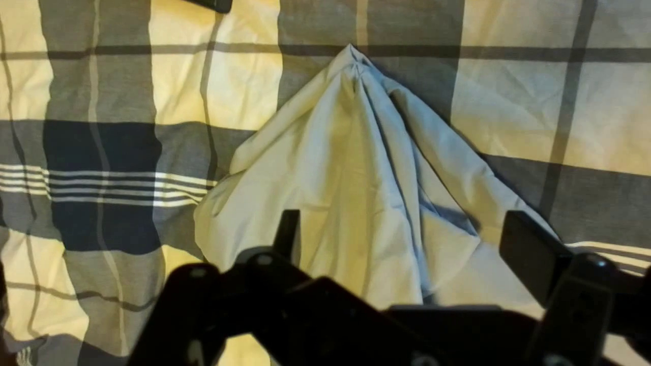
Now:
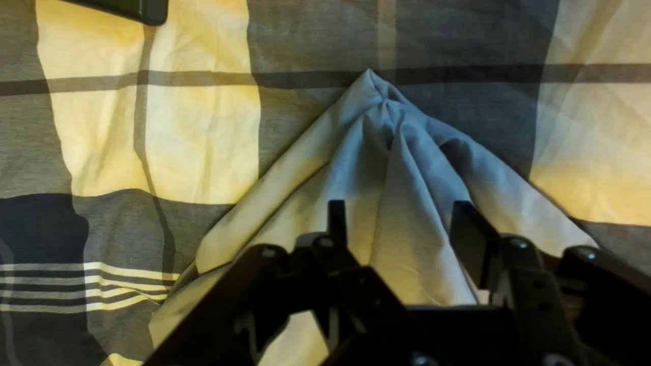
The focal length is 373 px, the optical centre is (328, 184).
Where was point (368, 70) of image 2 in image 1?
[349, 44]
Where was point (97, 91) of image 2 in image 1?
[181, 54]
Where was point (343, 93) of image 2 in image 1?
[333, 59]
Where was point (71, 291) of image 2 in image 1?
[145, 190]
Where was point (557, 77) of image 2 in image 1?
[468, 54]
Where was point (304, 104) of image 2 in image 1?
[309, 67]
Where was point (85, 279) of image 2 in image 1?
[155, 184]
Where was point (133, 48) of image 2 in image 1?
[207, 27]
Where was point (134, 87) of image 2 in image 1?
[204, 52]
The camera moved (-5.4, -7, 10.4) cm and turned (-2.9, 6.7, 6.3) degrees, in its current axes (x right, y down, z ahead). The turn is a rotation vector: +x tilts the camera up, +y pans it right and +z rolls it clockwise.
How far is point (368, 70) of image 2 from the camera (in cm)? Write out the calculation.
Match in image 1: (349, 44)
Lens distortion: small
Without the rotation = (349, 44) rotated by (2.9, -6.7, -6.3) degrees = (288, 23)
Shift in x = 288 − 368 = -80 px
Pixels from centre = 288 − 328 = -40 px
Depth = (focal length × move right − pixels from centre × move ahead) / shift = (373 × (-5.4) − (-40) × 10.4) / (-80) = (-2014.2 − (-416)) / (-80) = -1598.2 / (-80) = 20.0 cm
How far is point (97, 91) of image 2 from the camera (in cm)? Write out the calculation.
Match in image 1: (181, 54)
Lens distortion: small
Without the rotation = (181, 54) rotated by (2.9, -6.7, -6.3) degrees = (109, 45)
Shift in y = 45 − 91 = -46 px
Pixels from centre = 45 − 184 = -139 px
Depth = (focal length × move down − pixels from centre × move ahead) / shift = (373 × (-7) − (-139) × 10.4) / (-46) = (-2611 − (-1445.6)) / (-46) = -1165.4 / (-46) = 25.3 cm
